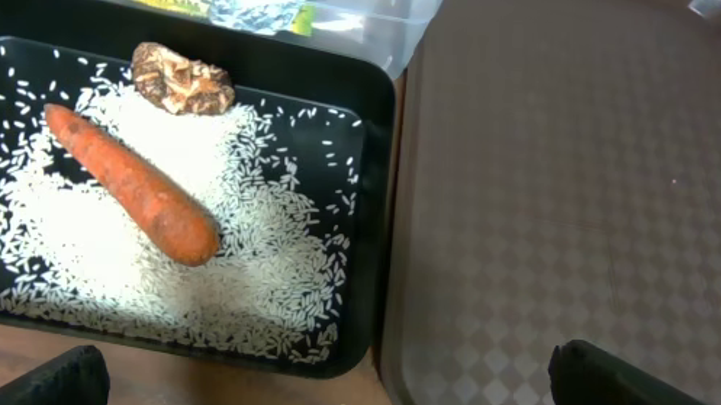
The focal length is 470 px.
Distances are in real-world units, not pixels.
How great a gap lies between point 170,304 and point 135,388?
4.3cm

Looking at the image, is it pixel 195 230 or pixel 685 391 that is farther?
pixel 685 391

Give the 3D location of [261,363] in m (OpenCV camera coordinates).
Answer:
(-0.051, 0.083, 0.239)

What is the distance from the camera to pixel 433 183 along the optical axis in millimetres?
307

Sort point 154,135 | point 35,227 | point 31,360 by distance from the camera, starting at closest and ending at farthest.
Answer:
point 31,360, point 35,227, point 154,135

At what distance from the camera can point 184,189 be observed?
26.9 cm

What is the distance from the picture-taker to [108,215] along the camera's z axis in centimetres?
25.3

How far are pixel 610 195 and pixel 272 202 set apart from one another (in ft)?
0.755

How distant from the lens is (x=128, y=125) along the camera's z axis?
10.89 inches

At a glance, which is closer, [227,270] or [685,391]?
[227,270]

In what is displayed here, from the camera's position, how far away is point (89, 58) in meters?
0.290

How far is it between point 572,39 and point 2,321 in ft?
1.407

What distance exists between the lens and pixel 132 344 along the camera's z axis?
213 millimetres

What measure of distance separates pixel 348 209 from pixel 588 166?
0.580ft

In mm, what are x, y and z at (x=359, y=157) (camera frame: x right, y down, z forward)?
(-1, -29, 304)

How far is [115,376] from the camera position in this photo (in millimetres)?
224

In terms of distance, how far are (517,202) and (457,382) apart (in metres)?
0.123

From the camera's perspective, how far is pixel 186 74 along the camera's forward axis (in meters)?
0.277

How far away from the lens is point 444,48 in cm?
35.6

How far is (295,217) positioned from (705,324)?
266 millimetres

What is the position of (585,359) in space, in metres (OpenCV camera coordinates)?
(0.041, 0.028, 0.088)

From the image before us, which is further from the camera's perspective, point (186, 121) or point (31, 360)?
point (186, 121)

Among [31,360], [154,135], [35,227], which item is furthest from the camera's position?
[154,135]
